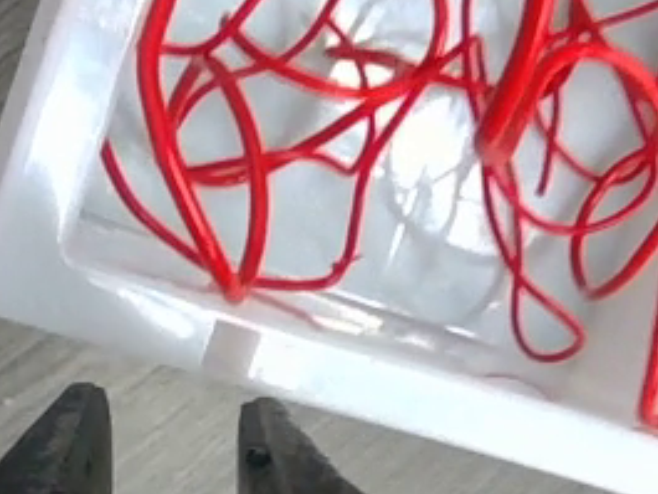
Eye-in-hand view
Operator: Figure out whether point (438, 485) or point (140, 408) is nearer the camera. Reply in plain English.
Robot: Closer: point (140, 408)
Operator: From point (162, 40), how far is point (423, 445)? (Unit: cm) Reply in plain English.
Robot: My estimate is 11 cm.
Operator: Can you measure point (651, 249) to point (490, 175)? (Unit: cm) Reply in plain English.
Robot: Looks like 4 cm.
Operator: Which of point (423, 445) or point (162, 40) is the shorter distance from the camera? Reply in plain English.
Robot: I'd say point (162, 40).
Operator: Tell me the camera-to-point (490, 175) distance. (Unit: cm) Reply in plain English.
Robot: The camera is 23 cm from point (490, 175).
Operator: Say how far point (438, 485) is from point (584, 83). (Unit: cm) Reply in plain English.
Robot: It comes to 10 cm.
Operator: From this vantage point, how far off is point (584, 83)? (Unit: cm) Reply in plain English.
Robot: Point (584, 83) sits about 24 cm away.
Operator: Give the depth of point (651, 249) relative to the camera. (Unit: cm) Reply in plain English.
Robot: About 24 cm from the camera.
